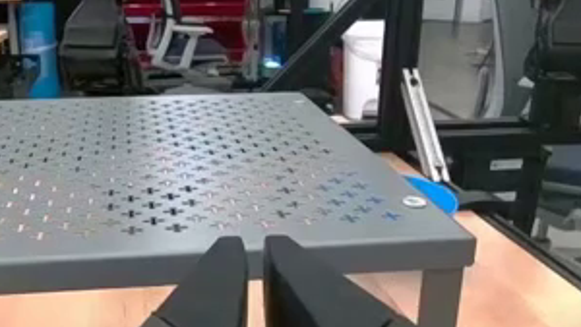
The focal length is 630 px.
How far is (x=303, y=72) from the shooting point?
79.0cm

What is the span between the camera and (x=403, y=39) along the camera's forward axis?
788 mm

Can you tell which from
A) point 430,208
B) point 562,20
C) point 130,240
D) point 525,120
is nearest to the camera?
point 130,240

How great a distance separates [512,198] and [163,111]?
2.126 feet

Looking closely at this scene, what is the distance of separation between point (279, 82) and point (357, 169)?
0.495 meters

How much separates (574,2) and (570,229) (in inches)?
52.23

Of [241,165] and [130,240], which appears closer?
[130,240]

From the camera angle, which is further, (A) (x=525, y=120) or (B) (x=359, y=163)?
(A) (x=525, y=120)

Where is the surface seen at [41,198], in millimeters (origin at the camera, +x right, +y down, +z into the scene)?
(-100, 14, 240)

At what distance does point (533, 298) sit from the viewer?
0.499 metres

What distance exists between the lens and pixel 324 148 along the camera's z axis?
31.6cm

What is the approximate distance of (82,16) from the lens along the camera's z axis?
0.696 meters

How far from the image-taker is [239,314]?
3.02 inches

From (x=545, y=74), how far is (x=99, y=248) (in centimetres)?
82.0

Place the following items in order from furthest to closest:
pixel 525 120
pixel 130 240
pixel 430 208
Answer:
pixel 525 120 → pixel 430 208 → pixel 130 240

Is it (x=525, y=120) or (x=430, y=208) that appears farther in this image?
(x=525, y=120)

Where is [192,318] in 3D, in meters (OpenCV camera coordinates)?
(-0.012, 0.018, 0.073)

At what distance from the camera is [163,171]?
276 mm

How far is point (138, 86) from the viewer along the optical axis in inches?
29.18

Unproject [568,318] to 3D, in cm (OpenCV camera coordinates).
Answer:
(19.5, 11.0, 47.6)

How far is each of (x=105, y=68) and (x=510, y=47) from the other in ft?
4.329

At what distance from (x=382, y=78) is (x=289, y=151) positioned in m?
0.534

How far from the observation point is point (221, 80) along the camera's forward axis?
10.984 feet
